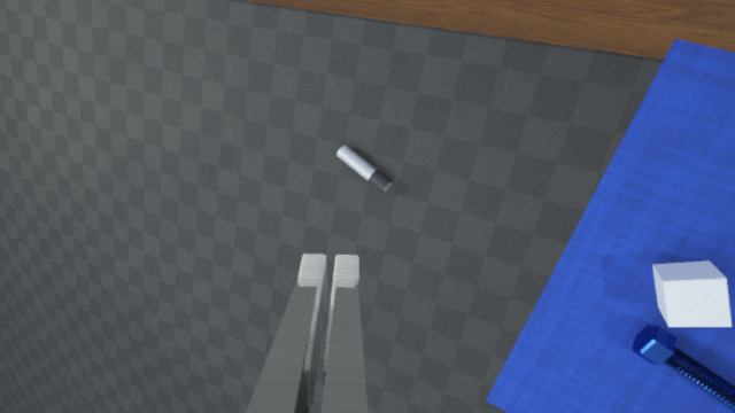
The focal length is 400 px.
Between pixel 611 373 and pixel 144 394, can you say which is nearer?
pixel 611 373

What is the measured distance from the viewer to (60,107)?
1.393 feet

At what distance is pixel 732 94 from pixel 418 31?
168 millimetres

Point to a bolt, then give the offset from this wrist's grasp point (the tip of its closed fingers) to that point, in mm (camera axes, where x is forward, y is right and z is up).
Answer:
(665, 351), offset (95, 174, -59)

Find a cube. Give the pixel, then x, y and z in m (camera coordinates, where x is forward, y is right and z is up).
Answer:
(693, 294), at (0.203, 0.164, -0.044)

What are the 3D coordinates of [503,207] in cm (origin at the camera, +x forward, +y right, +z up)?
(25.7, 8.7, 0.0)

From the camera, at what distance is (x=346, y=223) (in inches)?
12.16

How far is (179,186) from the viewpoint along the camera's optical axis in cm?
37.6

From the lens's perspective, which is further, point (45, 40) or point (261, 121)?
point (45, 40)

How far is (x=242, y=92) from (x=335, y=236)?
13.8 centimetres

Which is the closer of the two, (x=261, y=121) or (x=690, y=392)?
(x=690, y=392)

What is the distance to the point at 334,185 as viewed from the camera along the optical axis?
30.6cm

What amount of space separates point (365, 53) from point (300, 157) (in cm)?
9.3

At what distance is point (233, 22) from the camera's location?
0.31 m

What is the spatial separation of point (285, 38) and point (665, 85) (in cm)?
24.0

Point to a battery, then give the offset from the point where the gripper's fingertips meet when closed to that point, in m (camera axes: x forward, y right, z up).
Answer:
(364, 169), offset (0.157, 0.009, 0.046)

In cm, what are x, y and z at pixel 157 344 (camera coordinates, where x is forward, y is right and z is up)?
(44.5, -23.2, -15.3)

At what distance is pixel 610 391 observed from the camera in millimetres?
255

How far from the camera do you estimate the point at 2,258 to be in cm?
55.1

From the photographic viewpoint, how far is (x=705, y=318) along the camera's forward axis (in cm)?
20.3
